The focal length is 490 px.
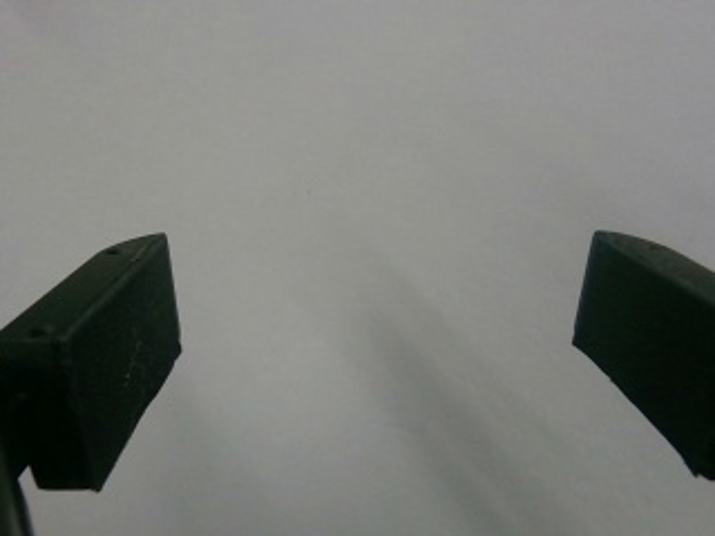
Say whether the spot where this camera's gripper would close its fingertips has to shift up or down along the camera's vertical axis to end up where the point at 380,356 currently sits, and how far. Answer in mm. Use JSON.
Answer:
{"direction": "down", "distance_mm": 24}

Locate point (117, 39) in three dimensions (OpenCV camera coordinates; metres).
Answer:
(-0.128, -0.122, 0.253)

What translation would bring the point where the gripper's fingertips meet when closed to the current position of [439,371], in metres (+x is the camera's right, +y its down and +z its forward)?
(0.022, 0.029, 0.054)

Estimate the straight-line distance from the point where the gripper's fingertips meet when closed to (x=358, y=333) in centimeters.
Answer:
6.4

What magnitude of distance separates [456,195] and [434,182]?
0.01 metres

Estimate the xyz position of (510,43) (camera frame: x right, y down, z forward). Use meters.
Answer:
(0.072, -0.106, 0.230)

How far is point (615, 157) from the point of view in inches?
7.82

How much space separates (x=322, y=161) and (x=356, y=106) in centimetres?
3.4

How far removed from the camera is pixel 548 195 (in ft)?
0.64

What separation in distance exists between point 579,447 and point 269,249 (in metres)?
0.13

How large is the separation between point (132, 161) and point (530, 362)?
186 mm

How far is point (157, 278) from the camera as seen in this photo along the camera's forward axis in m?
0.09

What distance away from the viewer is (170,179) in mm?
210

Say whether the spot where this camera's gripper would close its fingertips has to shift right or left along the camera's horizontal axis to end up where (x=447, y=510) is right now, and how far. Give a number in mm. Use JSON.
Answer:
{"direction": "right", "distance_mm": 22}

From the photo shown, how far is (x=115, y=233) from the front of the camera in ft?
0.66

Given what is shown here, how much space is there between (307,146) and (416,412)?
0.397 ft

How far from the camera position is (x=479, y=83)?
0.22 m

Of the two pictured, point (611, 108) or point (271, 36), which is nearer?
point (611, 108)

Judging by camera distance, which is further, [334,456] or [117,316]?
[334,456]

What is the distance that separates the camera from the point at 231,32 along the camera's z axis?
249 mm

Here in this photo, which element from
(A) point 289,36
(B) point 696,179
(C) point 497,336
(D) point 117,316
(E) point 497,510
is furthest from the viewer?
(A) point 289,36

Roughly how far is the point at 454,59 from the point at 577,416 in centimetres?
16.4

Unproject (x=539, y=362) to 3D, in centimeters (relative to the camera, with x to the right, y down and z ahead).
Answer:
(6.1, 3.2, 16.5)

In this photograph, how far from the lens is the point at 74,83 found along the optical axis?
0.24 metres

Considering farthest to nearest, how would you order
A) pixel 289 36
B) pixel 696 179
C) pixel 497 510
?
pixel 289 36 > pixel 696 179 > pixel 497 510

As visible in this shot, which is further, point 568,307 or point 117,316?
point 568,307

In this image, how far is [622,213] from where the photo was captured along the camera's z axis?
0.19 meters
